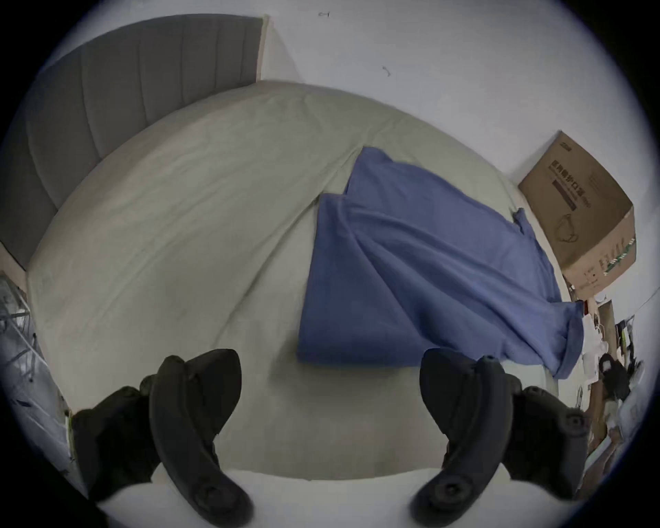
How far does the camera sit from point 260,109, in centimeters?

34.9

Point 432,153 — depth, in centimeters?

40.0

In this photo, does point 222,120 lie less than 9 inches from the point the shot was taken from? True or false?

False.

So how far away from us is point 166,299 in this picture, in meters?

0.122

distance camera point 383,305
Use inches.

6.3

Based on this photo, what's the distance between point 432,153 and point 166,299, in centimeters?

57.1

